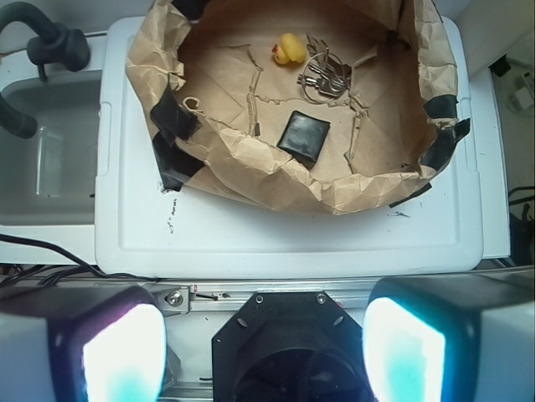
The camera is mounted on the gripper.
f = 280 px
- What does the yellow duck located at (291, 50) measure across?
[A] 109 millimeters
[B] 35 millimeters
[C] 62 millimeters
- B
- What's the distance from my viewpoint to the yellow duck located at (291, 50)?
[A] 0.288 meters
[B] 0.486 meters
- A
